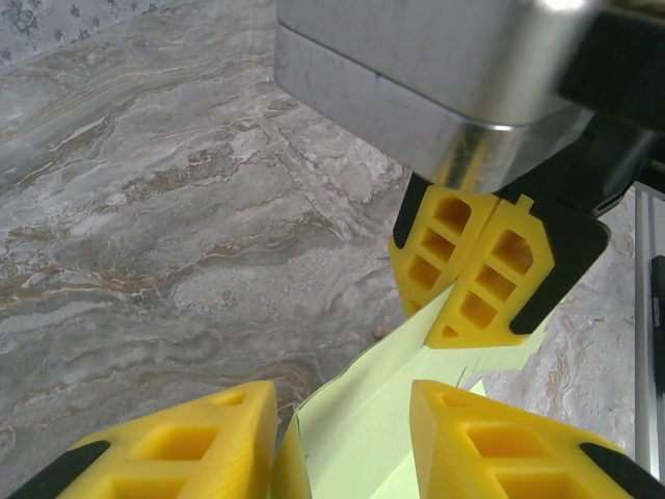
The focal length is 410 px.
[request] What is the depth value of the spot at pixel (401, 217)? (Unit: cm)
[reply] 12.8
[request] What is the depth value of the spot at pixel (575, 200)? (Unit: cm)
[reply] 9.2
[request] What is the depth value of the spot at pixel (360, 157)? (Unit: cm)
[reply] 48.1
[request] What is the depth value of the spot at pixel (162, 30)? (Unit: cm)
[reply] 51.7
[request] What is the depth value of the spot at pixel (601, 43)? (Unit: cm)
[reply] 4.0
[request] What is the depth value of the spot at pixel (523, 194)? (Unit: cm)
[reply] 9.9
